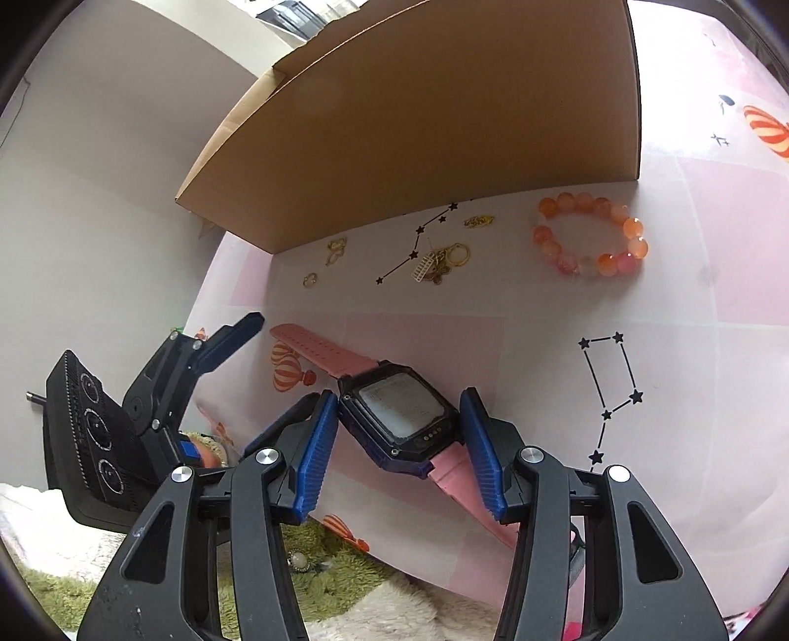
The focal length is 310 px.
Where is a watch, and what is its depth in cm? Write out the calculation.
Pixel: (404, 423)
Endpoints: (372, 460), (436, 390)
Size in pixels = sqrt((436 - 372)^2 + (460 - 390)^2) = 95 px
True size ≈ 3.9 cm
Depth = focal length * true size / size in pixels = 310 * 3.9 / 95 = 12.7 cm
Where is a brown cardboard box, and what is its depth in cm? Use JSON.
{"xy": [412, 105], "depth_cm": 14.1}
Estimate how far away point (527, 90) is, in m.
0.115
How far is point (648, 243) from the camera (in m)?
0.143
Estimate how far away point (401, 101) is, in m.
0.139
